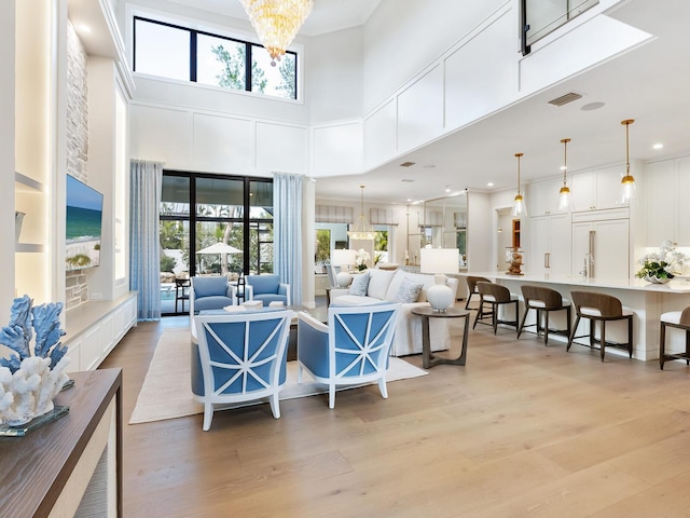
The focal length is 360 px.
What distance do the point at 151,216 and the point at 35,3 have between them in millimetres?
4399

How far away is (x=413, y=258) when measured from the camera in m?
11.1

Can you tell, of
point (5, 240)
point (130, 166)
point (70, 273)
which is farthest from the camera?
point (130, 166)

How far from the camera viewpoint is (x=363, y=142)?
718 centimetres

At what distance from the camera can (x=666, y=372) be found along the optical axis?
384 centimetres

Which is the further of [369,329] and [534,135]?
[534,135]

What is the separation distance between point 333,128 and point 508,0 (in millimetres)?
4209

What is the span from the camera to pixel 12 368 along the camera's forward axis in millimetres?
1053

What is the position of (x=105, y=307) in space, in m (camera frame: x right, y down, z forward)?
(-2.92, 0.58, 4.44)

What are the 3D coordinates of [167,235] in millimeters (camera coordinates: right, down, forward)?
(-3478, -455, 7152)

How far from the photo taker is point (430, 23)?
5426mm

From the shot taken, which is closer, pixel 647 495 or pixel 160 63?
pixel 647 495

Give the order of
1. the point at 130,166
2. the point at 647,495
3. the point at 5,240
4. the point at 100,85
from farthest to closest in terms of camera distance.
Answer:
the point at 130,166 > the point at 100,85 > the point at 647,495 > the point at 5,240

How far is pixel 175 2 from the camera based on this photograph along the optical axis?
6953mm

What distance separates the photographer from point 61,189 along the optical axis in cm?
283

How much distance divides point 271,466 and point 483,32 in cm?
485

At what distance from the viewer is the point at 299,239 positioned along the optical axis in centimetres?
785

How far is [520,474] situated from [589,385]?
1.91 metres

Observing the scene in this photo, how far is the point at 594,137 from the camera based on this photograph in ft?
16.1

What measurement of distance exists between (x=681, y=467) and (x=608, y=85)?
3098 millimetres

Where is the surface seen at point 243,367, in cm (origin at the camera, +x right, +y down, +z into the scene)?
(-71, 76, 255)

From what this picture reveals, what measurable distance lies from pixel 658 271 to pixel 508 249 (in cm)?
442

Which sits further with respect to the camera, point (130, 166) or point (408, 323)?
point (130, 166)
